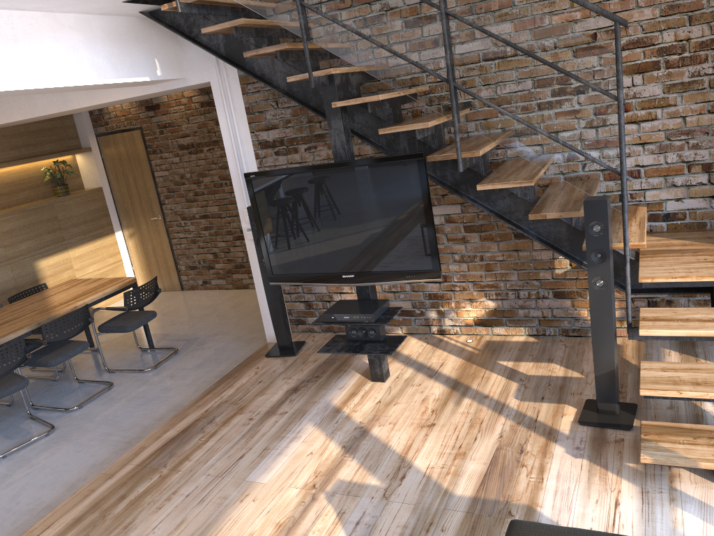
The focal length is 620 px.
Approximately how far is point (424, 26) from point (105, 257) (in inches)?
240

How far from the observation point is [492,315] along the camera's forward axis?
457 cm

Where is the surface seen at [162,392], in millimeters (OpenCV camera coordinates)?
(-1607, 951, 5115)

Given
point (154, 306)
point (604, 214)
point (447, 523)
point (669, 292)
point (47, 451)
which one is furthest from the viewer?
point (154, 306)

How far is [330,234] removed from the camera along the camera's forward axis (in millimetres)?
3811

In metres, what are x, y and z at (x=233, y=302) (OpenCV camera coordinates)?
(-1.44, 0.29, 7.25)

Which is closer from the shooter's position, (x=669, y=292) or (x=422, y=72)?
(x=422, y=72)

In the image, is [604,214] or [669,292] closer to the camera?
[604,214]

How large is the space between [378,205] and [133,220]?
5419mm

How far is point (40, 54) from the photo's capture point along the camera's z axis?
12.4 feet

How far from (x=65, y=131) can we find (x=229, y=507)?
20.3ft

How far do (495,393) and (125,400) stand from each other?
3.05m

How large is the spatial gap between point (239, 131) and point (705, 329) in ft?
11.7

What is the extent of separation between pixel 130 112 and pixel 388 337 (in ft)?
17.1

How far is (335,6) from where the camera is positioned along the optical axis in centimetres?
332

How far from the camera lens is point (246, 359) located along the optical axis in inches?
206

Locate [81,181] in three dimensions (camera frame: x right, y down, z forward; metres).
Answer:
(-3.59, -1.26, 8.06)

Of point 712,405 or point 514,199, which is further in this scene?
point 514,199

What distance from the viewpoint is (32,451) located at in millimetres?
4497

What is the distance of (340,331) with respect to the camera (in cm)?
517

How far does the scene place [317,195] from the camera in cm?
375

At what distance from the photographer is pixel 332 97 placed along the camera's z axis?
3.67 meters

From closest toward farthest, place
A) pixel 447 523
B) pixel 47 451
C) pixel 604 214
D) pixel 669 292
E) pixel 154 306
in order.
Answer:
1. pixel 447 523
2. pixel 604 214
3. pixel 669 292
4. pixel 47 451
5. pixel 154 306
